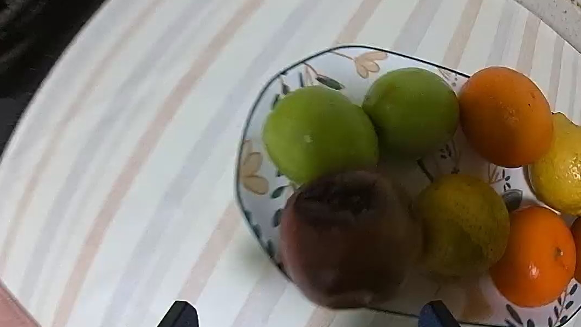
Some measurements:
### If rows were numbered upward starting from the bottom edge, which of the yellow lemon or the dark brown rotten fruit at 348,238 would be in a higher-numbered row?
the yellow lemon

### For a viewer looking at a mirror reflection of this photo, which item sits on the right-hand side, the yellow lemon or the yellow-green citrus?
the yellow-green citrus

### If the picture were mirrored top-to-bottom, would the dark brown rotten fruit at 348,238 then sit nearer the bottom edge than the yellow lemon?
no

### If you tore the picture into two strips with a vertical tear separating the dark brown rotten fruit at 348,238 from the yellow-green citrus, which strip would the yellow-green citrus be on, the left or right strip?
right

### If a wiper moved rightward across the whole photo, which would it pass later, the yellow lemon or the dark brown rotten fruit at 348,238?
the yellow lemon

